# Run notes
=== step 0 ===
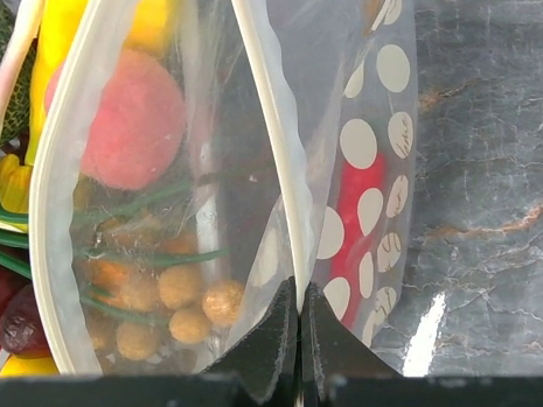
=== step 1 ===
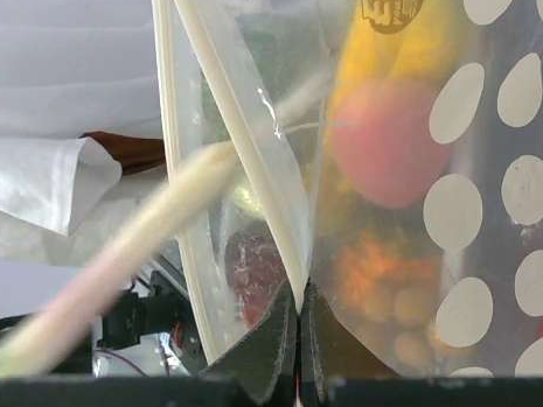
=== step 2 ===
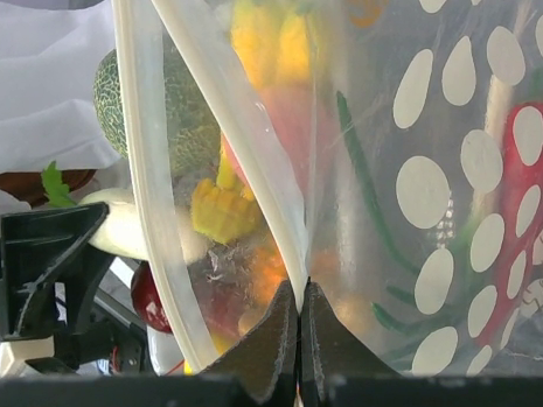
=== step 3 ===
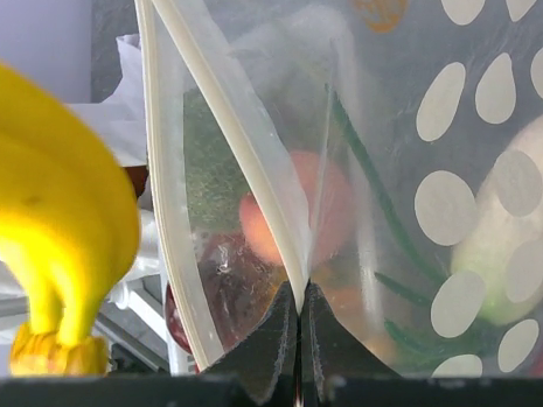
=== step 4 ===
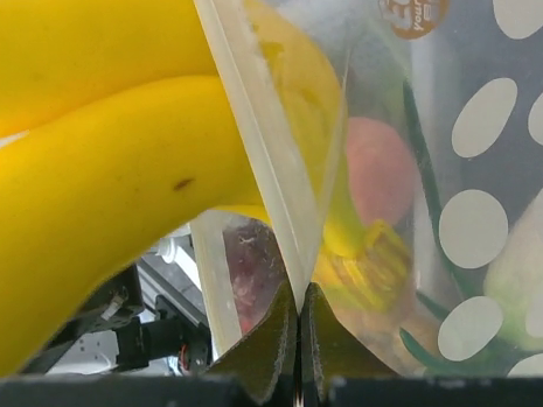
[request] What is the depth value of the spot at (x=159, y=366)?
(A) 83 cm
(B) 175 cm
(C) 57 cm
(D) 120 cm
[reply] (A)
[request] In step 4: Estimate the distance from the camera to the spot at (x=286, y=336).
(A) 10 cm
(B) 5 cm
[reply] (A)
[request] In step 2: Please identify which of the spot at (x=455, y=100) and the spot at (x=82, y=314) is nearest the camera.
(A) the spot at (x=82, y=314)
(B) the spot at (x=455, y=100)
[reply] (B)
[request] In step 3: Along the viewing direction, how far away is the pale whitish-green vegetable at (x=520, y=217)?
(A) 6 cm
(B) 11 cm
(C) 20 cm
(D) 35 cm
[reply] (C)
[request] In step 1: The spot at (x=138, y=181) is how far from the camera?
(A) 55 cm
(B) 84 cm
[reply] (A)
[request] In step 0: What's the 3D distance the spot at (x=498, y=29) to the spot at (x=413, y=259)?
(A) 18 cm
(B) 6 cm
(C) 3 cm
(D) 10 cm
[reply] (A)
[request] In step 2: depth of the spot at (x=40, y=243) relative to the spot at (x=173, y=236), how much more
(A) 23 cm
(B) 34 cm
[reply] (A)
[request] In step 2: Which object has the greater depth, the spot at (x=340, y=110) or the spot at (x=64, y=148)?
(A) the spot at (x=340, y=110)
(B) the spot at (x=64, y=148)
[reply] (B)
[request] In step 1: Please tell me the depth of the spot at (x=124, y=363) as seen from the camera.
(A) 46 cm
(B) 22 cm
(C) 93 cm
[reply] (C)
